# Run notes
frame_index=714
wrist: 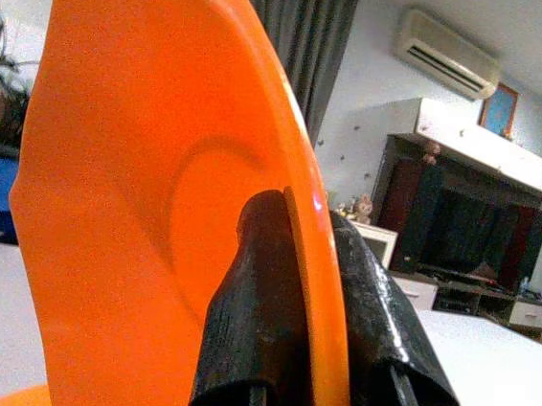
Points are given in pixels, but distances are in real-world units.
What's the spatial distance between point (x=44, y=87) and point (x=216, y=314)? 14.1 cm.
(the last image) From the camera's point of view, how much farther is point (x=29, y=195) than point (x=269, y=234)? 10.8 cm.
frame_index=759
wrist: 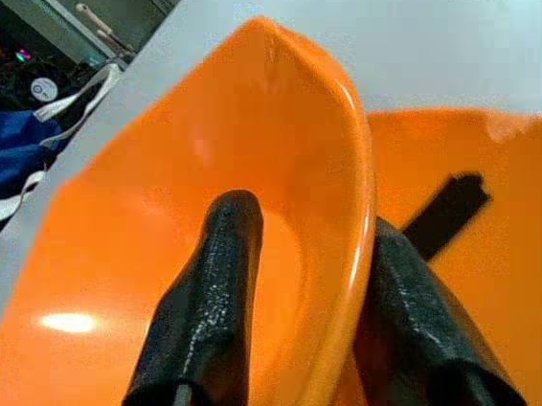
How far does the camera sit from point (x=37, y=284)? 20.4 cm.
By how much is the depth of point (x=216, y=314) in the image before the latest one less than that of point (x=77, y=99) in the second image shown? 60.8 cm.
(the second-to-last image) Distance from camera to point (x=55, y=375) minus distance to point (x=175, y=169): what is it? 2.4 cm.
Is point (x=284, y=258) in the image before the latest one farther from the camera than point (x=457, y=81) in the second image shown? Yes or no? No.
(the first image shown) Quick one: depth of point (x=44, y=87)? 15.4 cm.
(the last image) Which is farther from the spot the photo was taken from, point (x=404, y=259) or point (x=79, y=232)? Point (x=79, y=232).
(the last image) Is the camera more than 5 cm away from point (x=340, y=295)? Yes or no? Yes.
